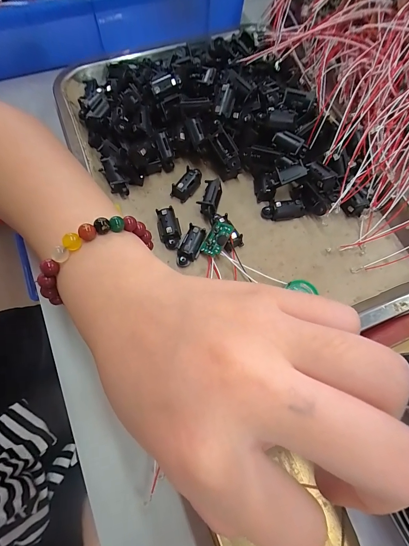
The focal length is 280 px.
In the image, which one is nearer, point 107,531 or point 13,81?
point 107,531

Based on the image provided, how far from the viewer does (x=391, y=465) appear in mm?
63

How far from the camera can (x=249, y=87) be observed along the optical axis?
0.258 metres

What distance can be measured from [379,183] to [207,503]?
0.268 m

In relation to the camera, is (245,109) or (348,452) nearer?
(348,452)

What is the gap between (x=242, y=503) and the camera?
70 millimetres

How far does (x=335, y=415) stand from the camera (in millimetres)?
68

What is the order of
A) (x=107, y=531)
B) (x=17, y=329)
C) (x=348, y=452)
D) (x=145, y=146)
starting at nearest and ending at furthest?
(x=348, y=452) < (x=107, y=531) < (x=145, y=146) < (x=17, y=329)

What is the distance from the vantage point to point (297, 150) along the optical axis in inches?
9.87

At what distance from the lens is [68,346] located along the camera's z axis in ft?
0.692

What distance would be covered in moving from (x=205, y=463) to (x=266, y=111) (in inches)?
10.08

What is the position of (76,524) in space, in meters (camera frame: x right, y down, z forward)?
(-0.140, 0.274, 0.308)

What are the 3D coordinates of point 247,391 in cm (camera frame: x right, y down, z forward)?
(1.1, 3.1, 7.4)

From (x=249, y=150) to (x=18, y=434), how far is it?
0.359 metres

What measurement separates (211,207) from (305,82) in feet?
0.571

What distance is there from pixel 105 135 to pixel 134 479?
0.272 meters

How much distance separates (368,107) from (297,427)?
0.280 meters

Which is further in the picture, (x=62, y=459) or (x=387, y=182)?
(x=62, y=459)

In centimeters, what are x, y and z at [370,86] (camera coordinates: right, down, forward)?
(14.6, -16.4, 24.8)

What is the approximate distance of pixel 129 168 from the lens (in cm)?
24.2

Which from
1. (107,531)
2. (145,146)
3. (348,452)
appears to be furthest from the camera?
(145,146)

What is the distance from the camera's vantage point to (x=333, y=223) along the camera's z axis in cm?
25.1

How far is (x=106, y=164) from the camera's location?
0.815 feet
